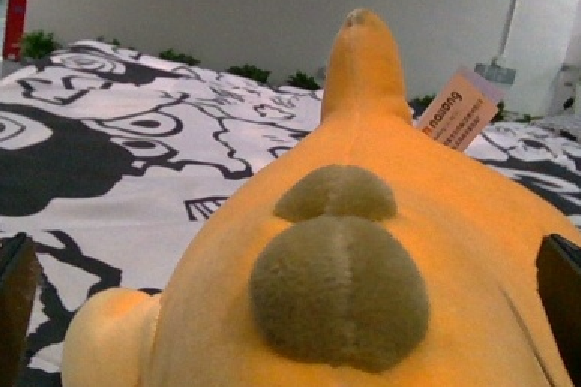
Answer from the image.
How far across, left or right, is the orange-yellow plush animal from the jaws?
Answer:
right by 0.006 metres
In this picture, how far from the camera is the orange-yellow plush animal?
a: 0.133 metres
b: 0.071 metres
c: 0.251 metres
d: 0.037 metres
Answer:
b
